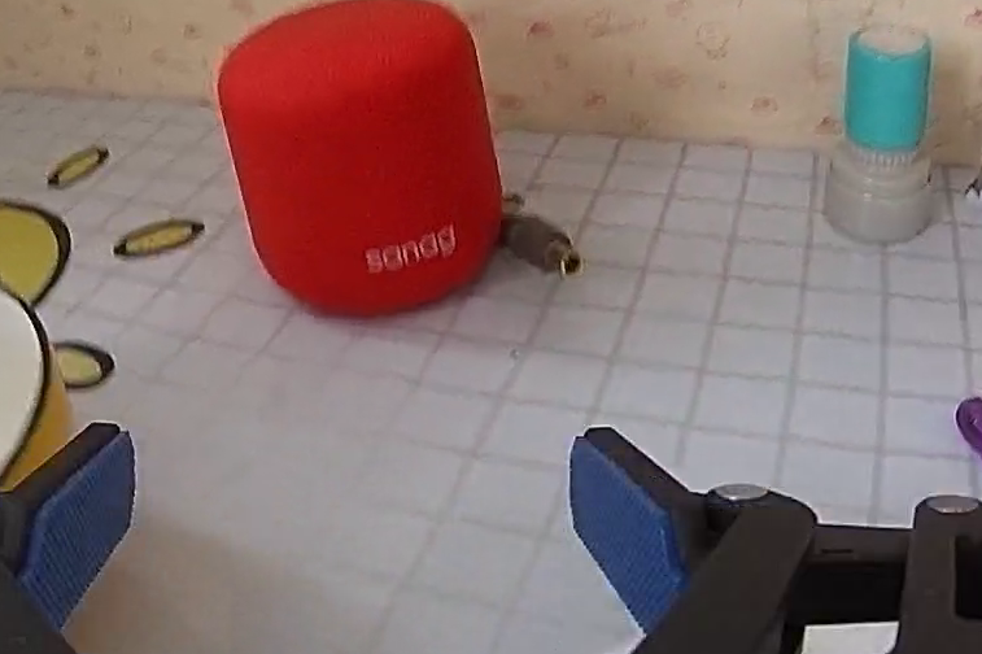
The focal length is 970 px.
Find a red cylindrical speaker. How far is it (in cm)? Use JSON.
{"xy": [352, 107], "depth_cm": 26.0}
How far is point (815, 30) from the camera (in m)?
0.312
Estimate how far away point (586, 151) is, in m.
0.365
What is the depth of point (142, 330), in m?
0.311
